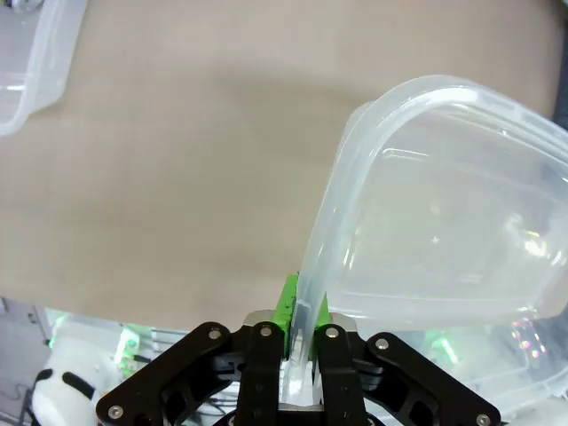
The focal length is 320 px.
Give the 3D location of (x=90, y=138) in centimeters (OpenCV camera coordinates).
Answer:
(-19.3, -8.5, 28.8)

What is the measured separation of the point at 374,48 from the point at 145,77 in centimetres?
25.7

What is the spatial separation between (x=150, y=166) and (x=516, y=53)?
1.617 feet

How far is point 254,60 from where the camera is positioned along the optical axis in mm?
305

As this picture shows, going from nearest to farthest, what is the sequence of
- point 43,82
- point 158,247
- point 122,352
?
1. point 43,82
2. point 158,247
3. point 122,352

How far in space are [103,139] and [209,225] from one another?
5.98 inches

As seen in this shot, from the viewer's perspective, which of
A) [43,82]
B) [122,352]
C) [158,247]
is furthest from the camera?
[122,352]

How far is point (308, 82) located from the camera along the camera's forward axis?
328 millimetres

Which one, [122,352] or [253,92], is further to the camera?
[122,352]

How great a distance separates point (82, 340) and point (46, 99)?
1.334ft

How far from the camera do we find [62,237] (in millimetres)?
318

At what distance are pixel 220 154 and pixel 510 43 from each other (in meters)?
0.41

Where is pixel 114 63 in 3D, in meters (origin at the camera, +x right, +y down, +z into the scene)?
(-0.161, -0.156, 0.266)

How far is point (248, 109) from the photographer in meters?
0.32

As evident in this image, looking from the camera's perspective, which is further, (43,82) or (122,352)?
(122,352)

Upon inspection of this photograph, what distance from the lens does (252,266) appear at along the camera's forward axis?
39.3cm

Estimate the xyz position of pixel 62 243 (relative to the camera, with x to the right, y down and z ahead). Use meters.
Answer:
(-0.252, 0.028, 0.320)

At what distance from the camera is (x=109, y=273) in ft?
1.15

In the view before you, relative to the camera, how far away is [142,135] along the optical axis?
0.993 feet

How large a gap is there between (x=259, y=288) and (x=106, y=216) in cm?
21.0

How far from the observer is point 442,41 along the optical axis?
318 millimetres

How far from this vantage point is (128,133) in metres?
0.30

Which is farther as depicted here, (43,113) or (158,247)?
(158,247)
